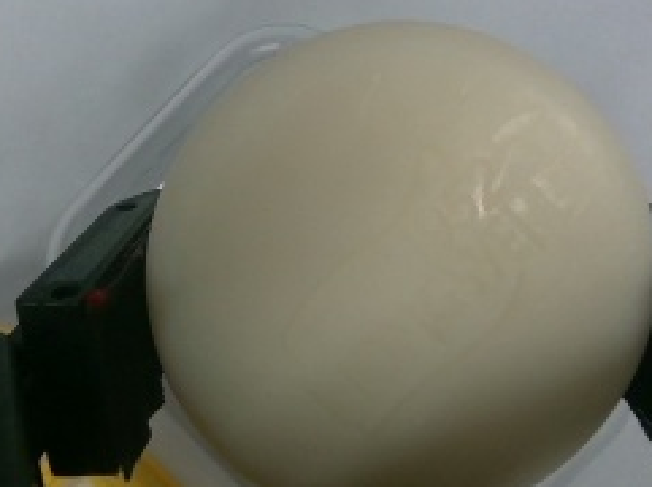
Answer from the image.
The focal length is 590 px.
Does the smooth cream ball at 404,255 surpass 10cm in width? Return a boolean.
False
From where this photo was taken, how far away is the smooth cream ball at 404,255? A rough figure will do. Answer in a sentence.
The smooth cream ball at 404,255 is at a depth of 7cm.
